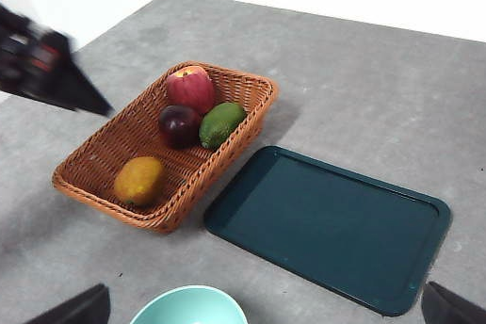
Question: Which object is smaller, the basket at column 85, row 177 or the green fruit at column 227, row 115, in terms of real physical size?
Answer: The green fruit.

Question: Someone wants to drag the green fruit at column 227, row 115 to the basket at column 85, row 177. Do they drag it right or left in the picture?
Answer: Left.

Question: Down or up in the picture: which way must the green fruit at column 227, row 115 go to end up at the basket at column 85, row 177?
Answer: Down.

